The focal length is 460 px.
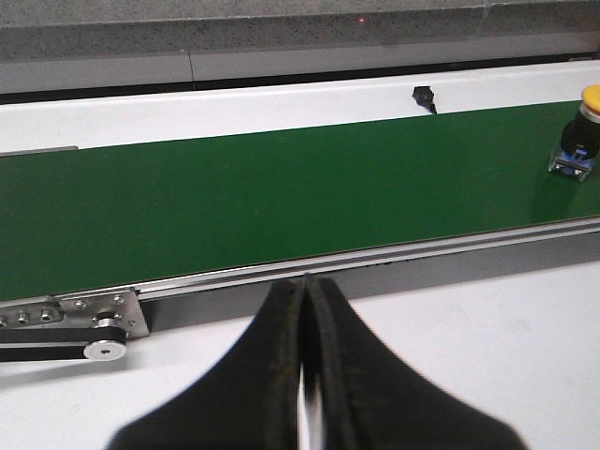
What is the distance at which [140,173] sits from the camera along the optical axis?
39.1cm

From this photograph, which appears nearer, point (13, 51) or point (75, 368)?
point (75, 368)

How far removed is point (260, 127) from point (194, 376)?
0.982ft

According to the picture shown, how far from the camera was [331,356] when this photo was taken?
0.263 feet

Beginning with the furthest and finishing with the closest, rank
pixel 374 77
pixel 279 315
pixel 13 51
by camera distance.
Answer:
pixel 374 77, pixel 13 51, pixel 279 315

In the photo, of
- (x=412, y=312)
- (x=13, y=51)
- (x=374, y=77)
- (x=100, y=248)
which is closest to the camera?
(x=100, y=248)

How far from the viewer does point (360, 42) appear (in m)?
0.583

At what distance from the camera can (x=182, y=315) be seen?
381 millimetres

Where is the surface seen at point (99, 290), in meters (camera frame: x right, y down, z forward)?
(-0.137, 0.059, 0.316)

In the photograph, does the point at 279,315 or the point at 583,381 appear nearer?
the point at 279,315

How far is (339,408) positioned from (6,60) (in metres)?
0.594

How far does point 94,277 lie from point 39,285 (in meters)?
0.035

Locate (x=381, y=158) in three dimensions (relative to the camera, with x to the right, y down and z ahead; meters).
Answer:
(0.072, -0.041, 0.414)

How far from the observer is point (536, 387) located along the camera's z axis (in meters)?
0.351

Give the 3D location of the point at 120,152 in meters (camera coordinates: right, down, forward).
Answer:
(-0.159, -0.046, 0.408)

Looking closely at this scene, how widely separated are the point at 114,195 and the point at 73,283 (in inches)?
3.30

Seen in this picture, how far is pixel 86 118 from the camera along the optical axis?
543 mm

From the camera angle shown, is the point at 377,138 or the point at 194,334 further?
the point at 377,138

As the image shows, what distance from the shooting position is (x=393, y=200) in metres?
0.381

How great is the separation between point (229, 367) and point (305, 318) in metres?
0.034

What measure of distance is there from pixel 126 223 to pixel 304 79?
1.138 ft

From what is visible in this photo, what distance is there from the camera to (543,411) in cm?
33.9

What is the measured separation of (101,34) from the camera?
511mm
